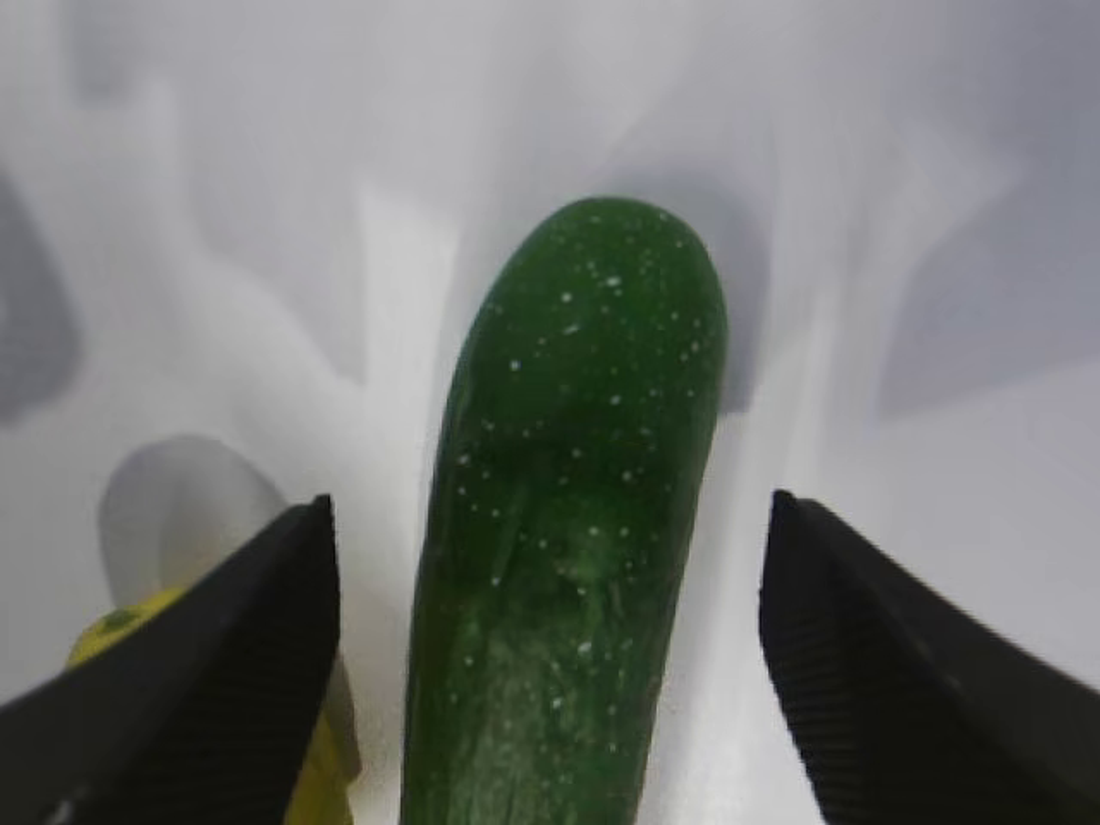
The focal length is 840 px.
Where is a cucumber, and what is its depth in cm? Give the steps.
Pixel: (581, 404)
Opposite edges: (433, 495), (685, 546)
Size in the image = √((685 − 433)² + (546 − 495)²) = 257 px
Actual size ≈ 3.8 cm
Depth = focal length × actual size ÷ size in the image = 840 × 3.8 ÷ 257 = 12.4 cm
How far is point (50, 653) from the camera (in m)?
0.181
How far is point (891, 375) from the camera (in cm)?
14.8
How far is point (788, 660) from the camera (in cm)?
11.1
